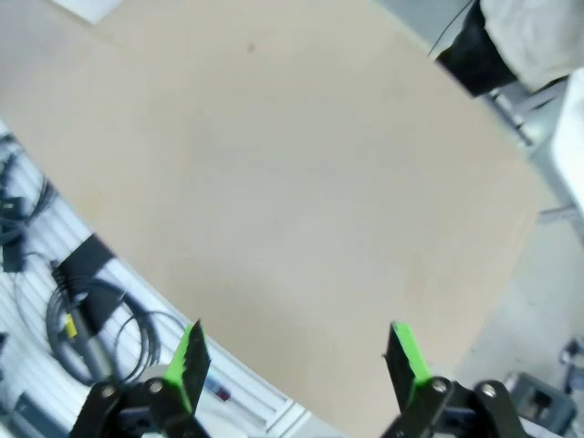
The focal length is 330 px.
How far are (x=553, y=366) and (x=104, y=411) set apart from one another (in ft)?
8.082

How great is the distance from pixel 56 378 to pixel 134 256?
1.203 ft

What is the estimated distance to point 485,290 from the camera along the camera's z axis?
0.500 metres

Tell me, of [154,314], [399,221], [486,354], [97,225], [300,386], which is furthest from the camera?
[486,354]

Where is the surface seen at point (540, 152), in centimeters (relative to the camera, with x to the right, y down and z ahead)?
(145.9, -46.1, 153.6)

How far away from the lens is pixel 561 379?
5.199ft

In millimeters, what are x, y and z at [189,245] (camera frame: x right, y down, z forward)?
(-135, 18, 416)

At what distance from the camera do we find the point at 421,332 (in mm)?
469

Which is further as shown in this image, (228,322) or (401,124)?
(401,124)

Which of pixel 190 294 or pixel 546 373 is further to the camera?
pixel 546 373

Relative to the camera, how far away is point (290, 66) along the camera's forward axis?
46.0cm

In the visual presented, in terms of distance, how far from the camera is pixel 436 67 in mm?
512

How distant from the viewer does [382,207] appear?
469 millimetres

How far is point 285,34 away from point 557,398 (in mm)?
1983

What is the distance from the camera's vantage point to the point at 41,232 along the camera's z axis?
49.8 cm

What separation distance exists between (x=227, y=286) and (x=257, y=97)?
26.7cm

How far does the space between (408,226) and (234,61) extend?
35.8cm

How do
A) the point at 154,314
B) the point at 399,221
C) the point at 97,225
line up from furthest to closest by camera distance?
the point at 154,314 > the point at 399,221 > the point at 97,225

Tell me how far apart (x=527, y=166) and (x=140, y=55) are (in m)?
0.727

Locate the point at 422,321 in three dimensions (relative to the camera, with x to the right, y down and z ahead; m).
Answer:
(0.199, 0.139, 0.470)

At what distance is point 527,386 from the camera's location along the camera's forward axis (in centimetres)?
139.1

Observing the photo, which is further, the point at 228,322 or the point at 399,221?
the point at 399,221

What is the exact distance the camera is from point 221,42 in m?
0.444
